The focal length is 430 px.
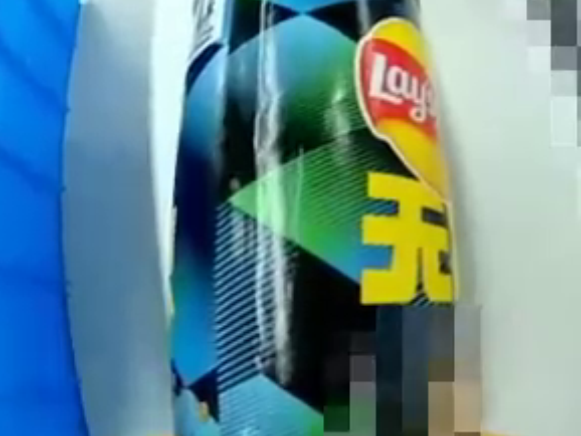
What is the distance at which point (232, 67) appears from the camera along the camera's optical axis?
0.082 m

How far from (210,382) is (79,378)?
0.084m

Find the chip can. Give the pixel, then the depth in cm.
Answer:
[308, 330], 7.0 cm

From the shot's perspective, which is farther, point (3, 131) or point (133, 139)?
point (133, 139)

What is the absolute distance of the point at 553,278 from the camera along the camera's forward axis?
13.0cm

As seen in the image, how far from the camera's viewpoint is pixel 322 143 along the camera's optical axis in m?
0.076

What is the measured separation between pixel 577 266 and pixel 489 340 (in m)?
0.047

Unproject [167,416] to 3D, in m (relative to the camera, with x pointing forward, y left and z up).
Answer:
(0.124, 0.041, -0.064)

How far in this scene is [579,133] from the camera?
0.144m

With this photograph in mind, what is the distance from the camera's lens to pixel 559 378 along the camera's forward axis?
4.74 inches

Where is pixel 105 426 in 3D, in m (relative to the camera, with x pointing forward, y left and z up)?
(0.123, 0.065, -0.071)

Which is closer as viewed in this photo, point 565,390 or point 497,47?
point 565,390

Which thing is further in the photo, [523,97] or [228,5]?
[523,97]

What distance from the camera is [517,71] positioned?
15.2 cm

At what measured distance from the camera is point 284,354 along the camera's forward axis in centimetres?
7.0

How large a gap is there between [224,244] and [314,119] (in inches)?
1.11

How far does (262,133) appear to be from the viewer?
0.078m

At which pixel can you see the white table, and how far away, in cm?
[119,270], 13.7 cm
